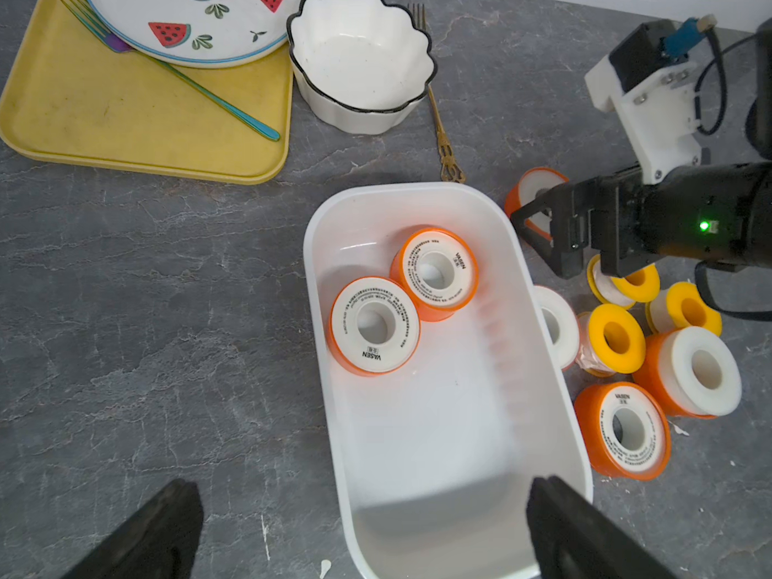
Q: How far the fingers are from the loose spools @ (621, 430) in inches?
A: Looks like 12.9 inches.
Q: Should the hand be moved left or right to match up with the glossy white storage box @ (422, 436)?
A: Pretty sure it's right.
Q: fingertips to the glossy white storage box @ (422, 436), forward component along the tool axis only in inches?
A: Close to 5.6 inches.
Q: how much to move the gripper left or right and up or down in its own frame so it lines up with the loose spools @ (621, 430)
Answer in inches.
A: You'd move 8.9 inches right and 6.5 inches down.
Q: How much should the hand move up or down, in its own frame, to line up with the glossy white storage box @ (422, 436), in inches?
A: Move the gripper 5.5 inches down.
